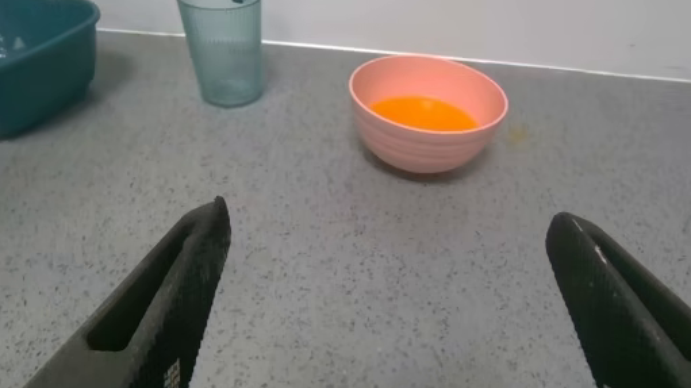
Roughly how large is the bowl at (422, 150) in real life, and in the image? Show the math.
Physical size: about 13.6 cm
Opposite edges: (354, 114), (505, 114)
Apparent size = 505 - 354 = 151 px
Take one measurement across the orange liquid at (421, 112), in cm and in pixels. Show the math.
Physical size: about 10.5 cm
Opposite edges: (374, 103), (476, 123)
Apparent size = sqrt((476 - 374)^2 + (123 - 103)^2) = 104 px
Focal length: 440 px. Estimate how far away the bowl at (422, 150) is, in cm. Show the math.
Depth = focal length * physical size / apparent size = 440 * 13.6 / 151 = 39.6 cm
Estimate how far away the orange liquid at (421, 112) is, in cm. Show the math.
Depth = focal length * physical size / apparent size = 440 * 10.5 / 104 = 44.4 cm
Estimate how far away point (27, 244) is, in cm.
34.0
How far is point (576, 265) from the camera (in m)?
0.106
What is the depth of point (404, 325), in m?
0.309
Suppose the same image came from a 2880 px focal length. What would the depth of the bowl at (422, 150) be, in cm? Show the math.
Depth = focal length * physical size / apparent size = 2880 * 13.6 / 151 = 259.4 cm
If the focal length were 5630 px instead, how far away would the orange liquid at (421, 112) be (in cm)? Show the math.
Depth = focal length * physical size / apparent size = 5630 * 10.5 / 104 = 568.4 cm
